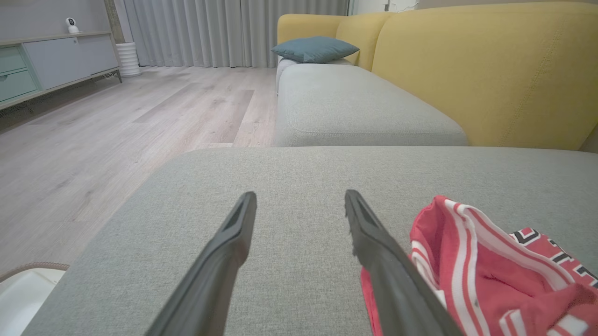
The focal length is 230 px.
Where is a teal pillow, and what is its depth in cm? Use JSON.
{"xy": [314, 49], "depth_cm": 153.4}
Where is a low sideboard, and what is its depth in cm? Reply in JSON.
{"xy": [56, 61], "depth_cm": 163.2}
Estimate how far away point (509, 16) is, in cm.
59.1
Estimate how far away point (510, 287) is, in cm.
19.0
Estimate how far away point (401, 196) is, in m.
0.309
